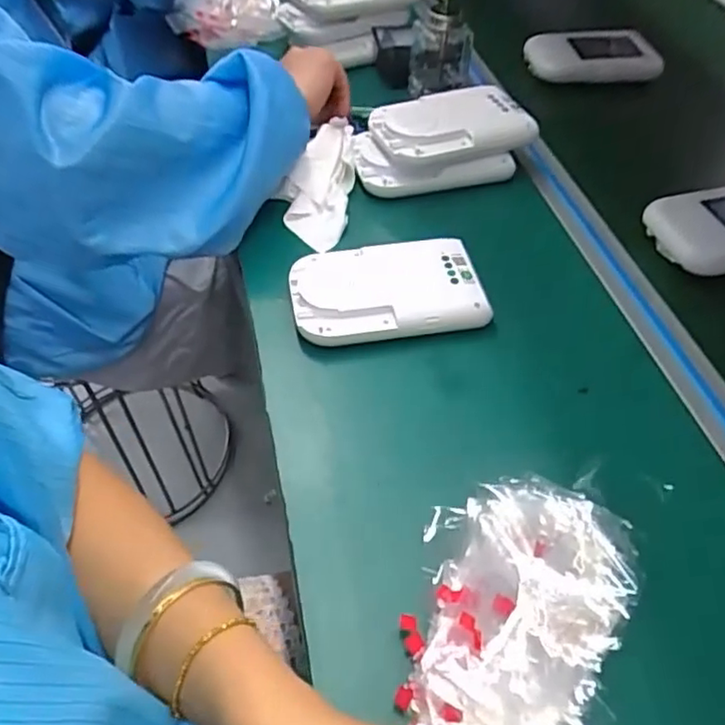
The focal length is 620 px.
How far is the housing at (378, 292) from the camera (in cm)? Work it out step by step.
Edge pixels: (291, 304), (479, 280)
True size: about 15.5 cm
Size in the image = sqrt((479 - 291)^2 + (304 - 280)^2) = 190 px
Distance = focal length * true size / size in the image = 620 * 15.5 / 190 = 50.6 cm
